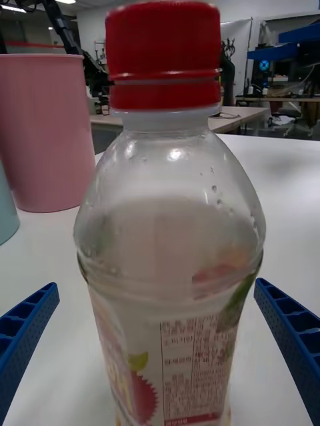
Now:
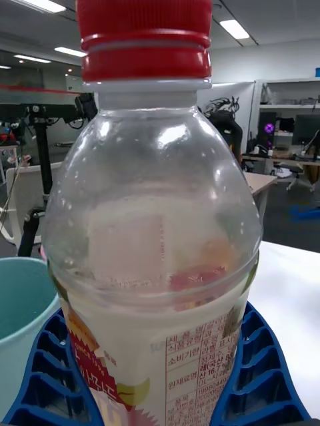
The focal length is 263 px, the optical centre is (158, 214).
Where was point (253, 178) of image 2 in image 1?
[244, 110]
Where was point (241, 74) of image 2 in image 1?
[237, 12]
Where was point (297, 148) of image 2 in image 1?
[293, 85]
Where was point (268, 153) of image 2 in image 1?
[262, 92]
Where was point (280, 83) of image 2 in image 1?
[279, 20]
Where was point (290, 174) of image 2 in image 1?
[288, 121]
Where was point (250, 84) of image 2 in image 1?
[246, 22]
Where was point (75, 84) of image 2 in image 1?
hidden
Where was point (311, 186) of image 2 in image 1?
[309, 131]
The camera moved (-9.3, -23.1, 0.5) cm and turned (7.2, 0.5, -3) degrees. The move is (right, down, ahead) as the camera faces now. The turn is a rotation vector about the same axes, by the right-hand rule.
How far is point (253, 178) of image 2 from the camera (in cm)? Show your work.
In image 1: (244, 110)
Lens distortion: small
With the camera's turn undone = (244, 110) rotated by (-7.2, -0.5, 3) degrees = (242, 151)
Parallax in y = 151 − 178 = -27 px
Pixels from centre = 151 − 214 = -63 px
Depth = (focal length × move down − pixels from centre × move ahead) / parallax = (263 × (-23.1) − (-63) × 0.5) / (-27) = (-6075.3 − (-31.5)) / (-27) = -6043.8 / (-27) = 223.8 cm
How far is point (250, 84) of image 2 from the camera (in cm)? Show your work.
In image 1: (246, 22)
Lens distortion: small
With the camera's turn undone = (246, 22) rotated by (-7.2, -0.5, 3) degrees = (245, 73)
Parallax in y = 73 − 84 = -11 px
Pixels from centre = 73 − 214 = -141 px
Depth = (focal length × move down − pixels from centre × move ahead) / parallax = (263 × (-23.1) − (-141) × 0.5) / (-11) = (-6075.3 − (-70.5)) / (-11) = -6004.8 / (-11) = 545.9 cm
